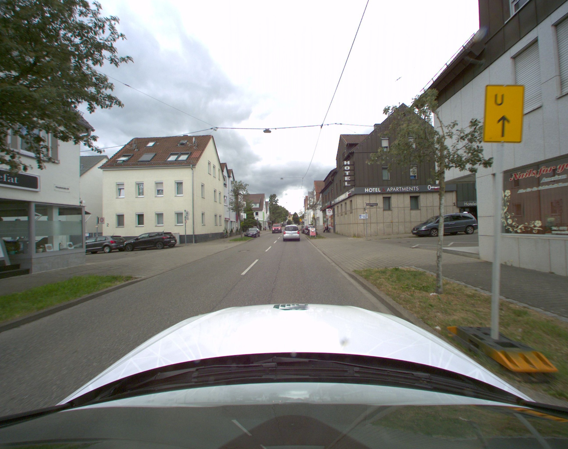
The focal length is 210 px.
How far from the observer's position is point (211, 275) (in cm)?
701

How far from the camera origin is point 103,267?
29.5 ft

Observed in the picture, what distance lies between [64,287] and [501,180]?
13.1 meters

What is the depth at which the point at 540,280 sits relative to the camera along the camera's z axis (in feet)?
15.5

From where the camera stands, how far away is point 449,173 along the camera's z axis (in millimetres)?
8517

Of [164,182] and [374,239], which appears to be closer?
[374,239]

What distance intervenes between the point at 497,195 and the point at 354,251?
6.09 meters

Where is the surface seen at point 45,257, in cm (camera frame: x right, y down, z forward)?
(-921, 127, 807)

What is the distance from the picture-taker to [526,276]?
5.12m

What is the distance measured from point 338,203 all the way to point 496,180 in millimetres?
21420

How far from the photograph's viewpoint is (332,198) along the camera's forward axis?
31867 millimetres

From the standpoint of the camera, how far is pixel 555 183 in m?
5.17

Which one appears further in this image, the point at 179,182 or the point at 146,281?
the point at 179,182

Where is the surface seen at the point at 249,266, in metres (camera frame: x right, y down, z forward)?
(-1.46, 1.64, 8.15)

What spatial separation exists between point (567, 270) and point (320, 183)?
5008cm

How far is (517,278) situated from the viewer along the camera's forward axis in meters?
4.98

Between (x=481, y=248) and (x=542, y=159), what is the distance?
3.03m

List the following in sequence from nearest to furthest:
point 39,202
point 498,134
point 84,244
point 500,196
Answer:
point 498,134
point 500,196
point 39,202
point 84,244

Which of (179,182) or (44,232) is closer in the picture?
(44,232)

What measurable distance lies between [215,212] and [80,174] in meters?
16.3

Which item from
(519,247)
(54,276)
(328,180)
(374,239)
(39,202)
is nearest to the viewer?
(519,247)

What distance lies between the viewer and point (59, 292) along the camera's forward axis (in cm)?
530

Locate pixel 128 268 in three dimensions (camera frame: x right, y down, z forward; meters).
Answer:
(-6.40, 1.81, 8.53)
